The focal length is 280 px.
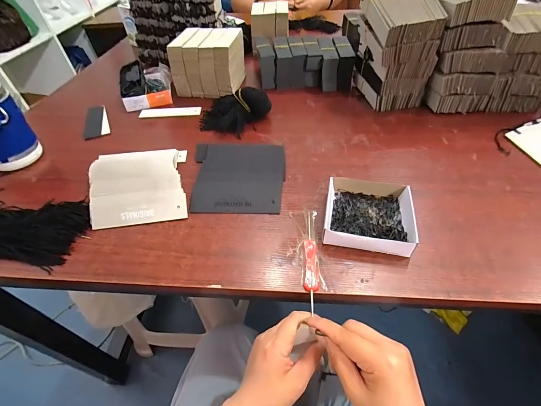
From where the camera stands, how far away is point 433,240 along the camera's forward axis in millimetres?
345

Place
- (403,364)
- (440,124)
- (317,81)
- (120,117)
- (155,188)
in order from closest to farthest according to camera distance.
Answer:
1. (403,364)
2. (155,188)
3. (440,124)
4. (120,117)
5. (317,81)

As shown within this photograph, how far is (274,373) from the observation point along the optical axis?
25.9 cm

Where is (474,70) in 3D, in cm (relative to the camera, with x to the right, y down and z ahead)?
(35.6, -23.1, 49.4)

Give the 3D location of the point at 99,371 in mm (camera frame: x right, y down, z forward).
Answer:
(-525, 518, 868)

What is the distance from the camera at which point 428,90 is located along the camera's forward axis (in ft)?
1.830

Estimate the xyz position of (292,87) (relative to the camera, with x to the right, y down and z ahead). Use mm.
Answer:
(53, -271, 664)

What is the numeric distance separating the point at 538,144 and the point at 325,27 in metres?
0.784

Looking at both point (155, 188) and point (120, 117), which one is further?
point (120, 117)

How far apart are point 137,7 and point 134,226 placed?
0.639 meters

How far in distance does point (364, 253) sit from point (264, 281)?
12.3cm

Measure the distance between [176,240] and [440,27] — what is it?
0.519m

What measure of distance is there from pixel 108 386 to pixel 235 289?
2.895ft

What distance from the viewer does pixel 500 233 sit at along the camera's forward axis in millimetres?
352

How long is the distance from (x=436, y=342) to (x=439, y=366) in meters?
0.071

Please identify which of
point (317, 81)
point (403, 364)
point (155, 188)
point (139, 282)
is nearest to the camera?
point (403, 364)

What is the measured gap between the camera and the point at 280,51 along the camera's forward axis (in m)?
0.631

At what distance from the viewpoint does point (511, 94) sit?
52.0cm

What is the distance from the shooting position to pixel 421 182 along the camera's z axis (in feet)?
1.341

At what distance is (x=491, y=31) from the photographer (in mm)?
466

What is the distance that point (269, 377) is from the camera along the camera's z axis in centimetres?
25.9

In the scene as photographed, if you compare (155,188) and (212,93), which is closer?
(155,188)
